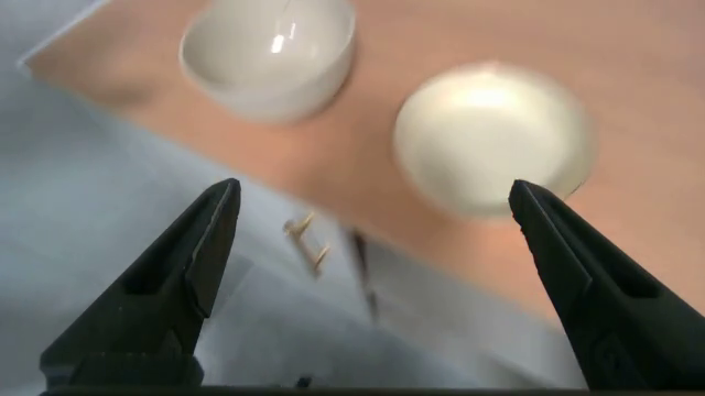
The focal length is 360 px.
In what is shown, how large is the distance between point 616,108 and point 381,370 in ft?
2.62

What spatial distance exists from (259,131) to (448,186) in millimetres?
199

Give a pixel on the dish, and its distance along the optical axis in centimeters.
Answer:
[492,138], 32.5 centimeters

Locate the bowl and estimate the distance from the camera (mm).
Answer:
(268,50), 407 mm

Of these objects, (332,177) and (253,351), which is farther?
(253,351)

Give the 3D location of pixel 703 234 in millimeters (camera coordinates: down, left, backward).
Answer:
(28, -266, -270)

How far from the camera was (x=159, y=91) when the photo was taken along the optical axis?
0.42m

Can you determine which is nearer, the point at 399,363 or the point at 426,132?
the point at 426,132

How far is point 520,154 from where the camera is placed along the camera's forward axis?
31.3cm

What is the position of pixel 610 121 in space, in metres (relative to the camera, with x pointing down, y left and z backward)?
(-0.068, -0.230, -0.315)

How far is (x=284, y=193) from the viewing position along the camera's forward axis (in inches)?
13.42

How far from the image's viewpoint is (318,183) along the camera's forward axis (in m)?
0.34

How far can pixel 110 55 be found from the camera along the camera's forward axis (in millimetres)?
456

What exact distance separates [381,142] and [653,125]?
235 mm

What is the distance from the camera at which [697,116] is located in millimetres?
303

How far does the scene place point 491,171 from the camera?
311mm

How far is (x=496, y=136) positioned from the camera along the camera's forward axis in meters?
0.32

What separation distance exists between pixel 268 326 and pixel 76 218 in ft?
1.91
